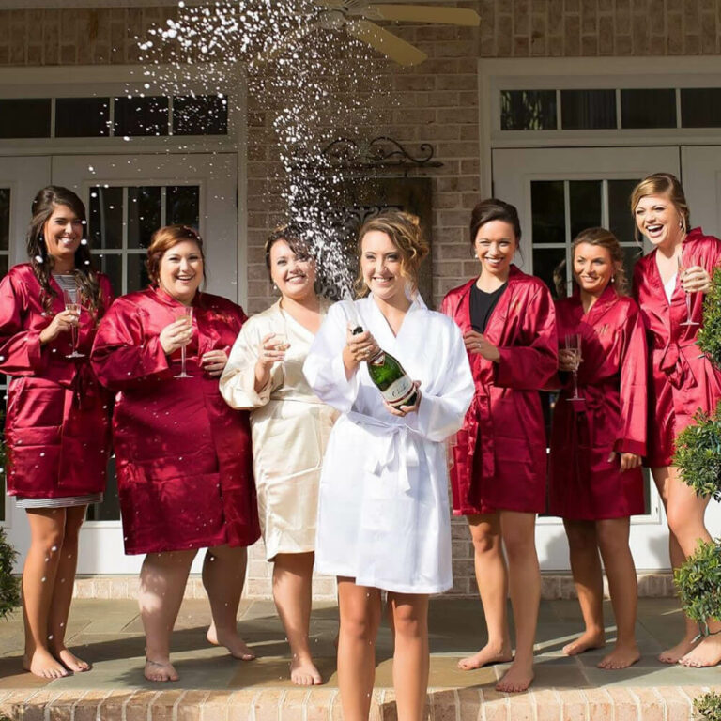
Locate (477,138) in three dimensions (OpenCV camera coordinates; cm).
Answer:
(62, -118, 552)

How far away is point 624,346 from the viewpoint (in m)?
3.87

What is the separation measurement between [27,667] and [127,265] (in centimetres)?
249

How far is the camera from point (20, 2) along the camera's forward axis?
561cm

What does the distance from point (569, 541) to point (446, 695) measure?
925 mm

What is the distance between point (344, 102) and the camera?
5543mm

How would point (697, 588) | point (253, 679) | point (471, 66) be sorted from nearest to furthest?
point (697, 588) → point (253, 679) → point (471, 66)

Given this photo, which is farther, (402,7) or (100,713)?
(402,7)

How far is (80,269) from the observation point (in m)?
4.00

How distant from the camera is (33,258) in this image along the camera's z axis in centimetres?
391

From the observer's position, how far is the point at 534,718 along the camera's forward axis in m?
3.38

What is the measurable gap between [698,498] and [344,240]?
2464mm

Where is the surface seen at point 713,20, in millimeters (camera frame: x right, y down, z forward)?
(1881, -1816, 5523)

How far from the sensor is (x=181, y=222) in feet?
18.9

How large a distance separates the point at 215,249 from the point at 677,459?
3.26m

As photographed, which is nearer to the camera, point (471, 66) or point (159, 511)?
point (159, 511)

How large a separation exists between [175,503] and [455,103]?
2.86 meters

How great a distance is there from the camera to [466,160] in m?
5.52

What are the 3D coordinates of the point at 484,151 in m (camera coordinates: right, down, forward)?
(0.67, -1.13, 5.59)

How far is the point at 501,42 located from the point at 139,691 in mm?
3795

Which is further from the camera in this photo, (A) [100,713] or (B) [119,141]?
(B) [119,141]

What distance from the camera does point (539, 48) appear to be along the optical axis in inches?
218

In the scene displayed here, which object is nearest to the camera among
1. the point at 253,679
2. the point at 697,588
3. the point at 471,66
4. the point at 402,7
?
the point at 697,588
